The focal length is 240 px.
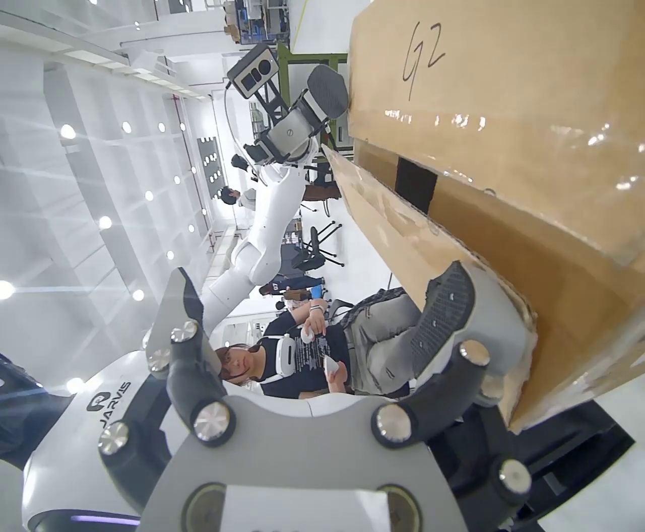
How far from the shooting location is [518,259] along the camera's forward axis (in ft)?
0.343

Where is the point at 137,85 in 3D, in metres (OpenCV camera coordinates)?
(-4.006, -3.957, 5.155)

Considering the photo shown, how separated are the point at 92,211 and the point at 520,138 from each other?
584.8 cm

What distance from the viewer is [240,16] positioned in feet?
15.121

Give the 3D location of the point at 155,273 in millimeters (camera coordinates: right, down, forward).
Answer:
(-3470, 335, 5204)

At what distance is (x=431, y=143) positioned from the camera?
0.484 ft

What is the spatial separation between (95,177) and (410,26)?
233.36 inches

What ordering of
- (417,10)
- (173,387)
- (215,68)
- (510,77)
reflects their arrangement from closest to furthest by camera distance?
(173,387) → (510,77) → (417,10) → (215,68)

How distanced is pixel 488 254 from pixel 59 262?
18.136 feet

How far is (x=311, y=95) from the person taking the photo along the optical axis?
291 millimetres

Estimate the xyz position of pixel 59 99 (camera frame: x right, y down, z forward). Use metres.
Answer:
(-4.299, -2.707, 3.648)

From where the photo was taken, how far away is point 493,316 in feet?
0.240

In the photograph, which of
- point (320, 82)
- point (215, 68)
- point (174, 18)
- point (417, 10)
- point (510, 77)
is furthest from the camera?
point (215, 68)

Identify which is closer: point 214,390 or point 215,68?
point 214,390

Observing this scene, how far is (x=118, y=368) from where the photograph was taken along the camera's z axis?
39.2 cm

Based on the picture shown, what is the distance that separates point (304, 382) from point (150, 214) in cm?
574.0

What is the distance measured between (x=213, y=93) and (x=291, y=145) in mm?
7559

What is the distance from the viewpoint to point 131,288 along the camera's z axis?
467.3 cm

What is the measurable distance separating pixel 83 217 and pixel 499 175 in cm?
576.4

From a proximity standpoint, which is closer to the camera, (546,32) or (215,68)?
(546,32)

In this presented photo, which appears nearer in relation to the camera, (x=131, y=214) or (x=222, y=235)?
(x=131, y=214)

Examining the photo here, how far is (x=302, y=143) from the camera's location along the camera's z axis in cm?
34.0

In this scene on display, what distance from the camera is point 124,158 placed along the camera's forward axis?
4769 mm
